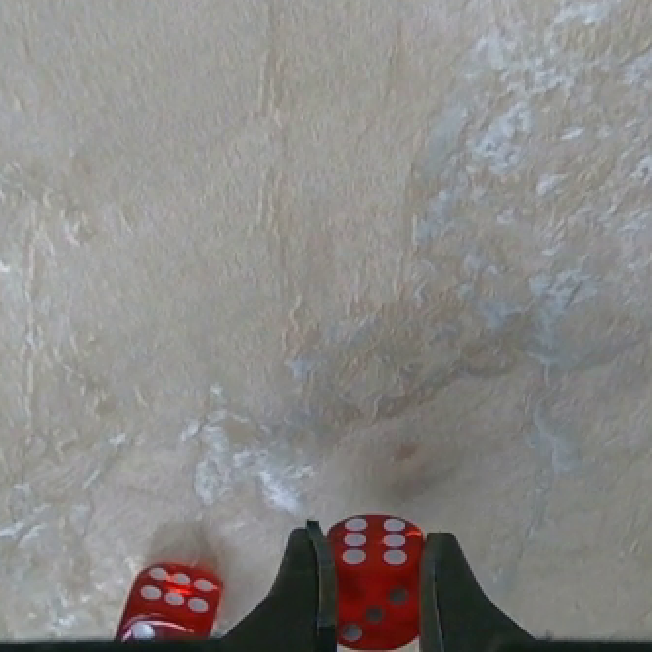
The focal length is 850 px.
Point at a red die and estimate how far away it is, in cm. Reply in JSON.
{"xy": [376, 590], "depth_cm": 14.0}
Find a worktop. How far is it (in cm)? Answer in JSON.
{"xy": [531, 155], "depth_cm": 15.6}
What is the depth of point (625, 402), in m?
0.171
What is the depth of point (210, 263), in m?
0.159
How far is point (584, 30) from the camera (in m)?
0.150
